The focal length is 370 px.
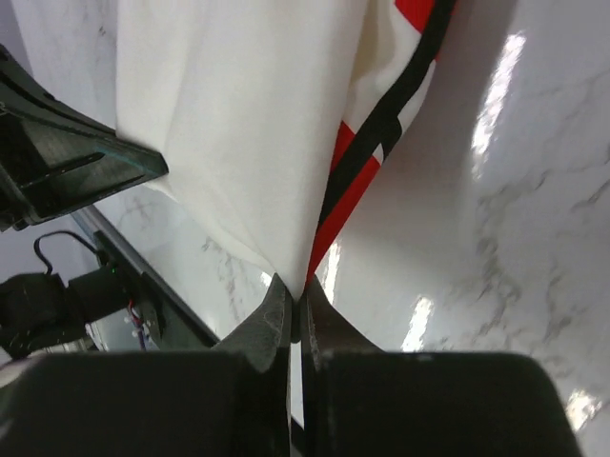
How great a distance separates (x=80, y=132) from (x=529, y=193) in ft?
0.730

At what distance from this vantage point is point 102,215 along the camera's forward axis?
521 millimetres

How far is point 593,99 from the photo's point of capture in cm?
9.5

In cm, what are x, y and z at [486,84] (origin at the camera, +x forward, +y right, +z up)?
(11.2, 5.6, 4.4)

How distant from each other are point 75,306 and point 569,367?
484mm

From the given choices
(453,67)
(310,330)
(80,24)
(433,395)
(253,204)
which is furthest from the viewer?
(80,24)

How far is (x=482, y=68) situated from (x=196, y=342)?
36.1 cm

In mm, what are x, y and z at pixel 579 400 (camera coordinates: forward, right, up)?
(123, 92, -57)

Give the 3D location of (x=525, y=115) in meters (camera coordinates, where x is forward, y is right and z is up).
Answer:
(0.107, 0.065, 0.033)

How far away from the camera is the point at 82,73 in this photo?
376 mm

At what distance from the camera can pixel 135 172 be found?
0.217m

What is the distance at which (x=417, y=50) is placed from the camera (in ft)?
0.377

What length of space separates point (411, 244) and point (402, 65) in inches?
2.73

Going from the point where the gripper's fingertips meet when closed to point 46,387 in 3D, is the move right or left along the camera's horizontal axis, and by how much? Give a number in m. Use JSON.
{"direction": "left", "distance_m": 0.021}

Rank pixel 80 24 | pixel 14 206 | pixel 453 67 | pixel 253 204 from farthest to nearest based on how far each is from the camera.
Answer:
pixel 80 24, pixel 14 206, pixel 253 204, pixel 453 67

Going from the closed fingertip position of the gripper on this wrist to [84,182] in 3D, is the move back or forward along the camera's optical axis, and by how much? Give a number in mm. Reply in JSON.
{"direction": "forward", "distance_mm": 72}

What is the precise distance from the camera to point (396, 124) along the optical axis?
0.122m

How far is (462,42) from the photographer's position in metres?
0.113

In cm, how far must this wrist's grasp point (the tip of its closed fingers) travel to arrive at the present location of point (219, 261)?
15.3

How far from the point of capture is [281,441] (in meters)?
0.068

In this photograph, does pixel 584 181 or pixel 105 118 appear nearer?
pixel 584 181

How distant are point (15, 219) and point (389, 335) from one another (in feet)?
0.716

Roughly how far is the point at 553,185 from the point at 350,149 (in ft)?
0.199

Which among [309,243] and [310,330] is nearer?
[310,330]

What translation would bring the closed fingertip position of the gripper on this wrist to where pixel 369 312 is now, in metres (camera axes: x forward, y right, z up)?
(0.036, 0.035, -0.021)

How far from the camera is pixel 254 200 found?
0.469ft

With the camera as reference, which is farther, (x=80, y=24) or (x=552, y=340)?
(x=80, y=24)
